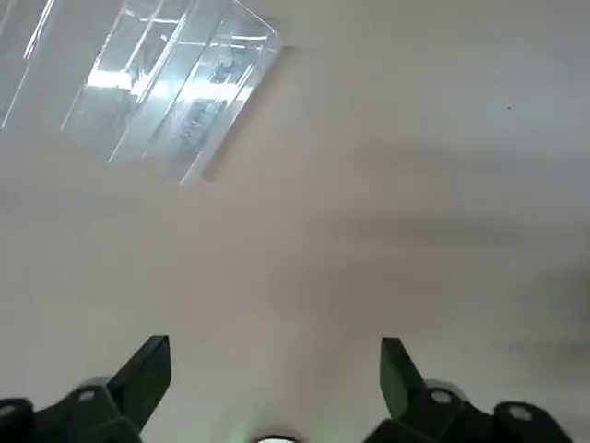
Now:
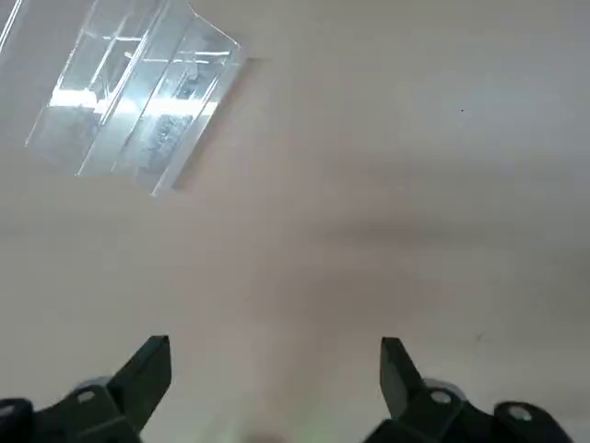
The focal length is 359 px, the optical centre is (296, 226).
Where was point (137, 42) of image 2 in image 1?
[174, 25]
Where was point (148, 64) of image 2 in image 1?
[185, 47]
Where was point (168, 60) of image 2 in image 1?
[204, 44]
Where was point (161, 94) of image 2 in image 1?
[196, 78]
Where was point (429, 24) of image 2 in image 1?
[483, 11]
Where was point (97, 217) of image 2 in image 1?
[127, 201]
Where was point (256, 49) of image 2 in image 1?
[295, 35]
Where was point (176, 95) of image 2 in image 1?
[210, 79]
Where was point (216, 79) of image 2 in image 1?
[252, 65]
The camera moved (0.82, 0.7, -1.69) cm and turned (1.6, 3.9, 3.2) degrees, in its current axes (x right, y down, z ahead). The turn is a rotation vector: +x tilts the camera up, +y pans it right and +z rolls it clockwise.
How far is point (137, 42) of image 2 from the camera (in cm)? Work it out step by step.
Match in image 1: (174, 25)
Lens distortion: small
Corrected for the turn = (174, 25) rotated by (-1.6, -3.9, -3.2) degrees = (137, 41)
Disparity in y = 41 − 42 = -1 px, too small to triangulate
Estimated depth ≈ 50.1 cm
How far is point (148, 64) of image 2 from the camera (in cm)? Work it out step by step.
Match in image 1: (185, 47)
Lens distortion: small
Corrected for the turn = (185, 47) rotated by (-1.6, -3.9, -3.2) degrees = (150, 62)
Disparity in x = 150 − 148 = 2 px, too small to triangulate
Estimated depth ≈ 50.9 cm
